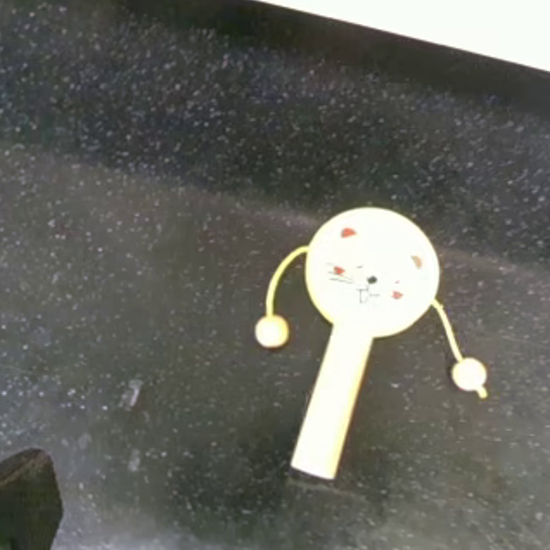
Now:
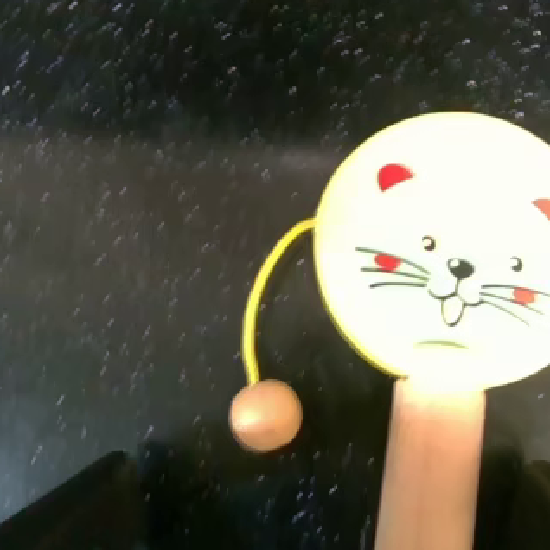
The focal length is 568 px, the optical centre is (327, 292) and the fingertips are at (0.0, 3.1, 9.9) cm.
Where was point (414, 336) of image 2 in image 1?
[344, 305]
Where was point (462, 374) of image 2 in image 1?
[363, 326]
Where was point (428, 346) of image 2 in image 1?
[349, 311]
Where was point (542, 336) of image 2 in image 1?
[402, 314]
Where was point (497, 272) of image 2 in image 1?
[387, 283]
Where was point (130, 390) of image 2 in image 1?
[207, 312]
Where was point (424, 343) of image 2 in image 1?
[348, 309]
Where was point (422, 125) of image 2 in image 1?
[366, 212]
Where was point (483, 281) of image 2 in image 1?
[380, 285]
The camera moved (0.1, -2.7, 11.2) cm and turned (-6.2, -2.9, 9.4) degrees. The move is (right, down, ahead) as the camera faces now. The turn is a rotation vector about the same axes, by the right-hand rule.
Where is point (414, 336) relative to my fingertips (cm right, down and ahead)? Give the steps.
Same point in image 1: (344, 305)
Lens distortion: small
Without the rotation = (344, 305) rotated by (6.2, 2.9, -9.4) degrees = (370, 238)
Parallax in y = 238 - 336 = -98 px
Pixels from centre = 238 - 292 = -54 px
Depth = (focal length × move down - pixels from centre × move ahead) / parallax = (568 × (-2.7) - (-54) × 11.2) / (-98) = (-1533.6 - (-604.8)) / (-98) = -928.8 / (-98) = 9.5 cm
Right of the camera = (x - centre x) × depth / focal length = (414 - 327) × 9.5 / 568 = 1.5 cm
Down from the camera = (y - centre y) × depth / focal length = (336 - 292) × 9.5 / 568 = 0.7 cm
Offset = (right, down, depth) - fingertips = (1.5, 0.7, 9.5) - (0.0, 3.1, 9.9) = (1.5, -2.4, -0.4) cm
Would the fingertips close on that exact spot? no
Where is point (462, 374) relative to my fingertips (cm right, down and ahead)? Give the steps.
Same point in image 1: (363, 326)
Lens distortion: small
Without the rotation = (363, 326) rotated by (6.2, 2.9, -9.4) degrees = (392, 256)
Parallax in y = 256 - 374 = -118 px
Pixels from centre = 256 - 292 = -36 px
Depth = (focal length × move down - pixels from centre × move ahead) / parallax = (568 × (-2.7) - (-36) × 11.2) / (-118) = (-1533.6 - (-403.2)) / (-118) = -1130.4 / (-118) = 9.6 cm
Right of the camera = (x - centre x) × depth / focal length = (462 - 327) × 9.6 / 568 = 2.3 cm
Down from the camera = (y - centre y) × depth / focal length = (374 - 292) × 9.6 / 568 = 1.4 cm
Offset = (right, down, depth) - fingertips = (2.3, 1.4, 9.6) - (0.0, 3.1, 9.9) = (2.3, -1.7, -0.3) cm
Would the fingertips close on that exact spot? maybe
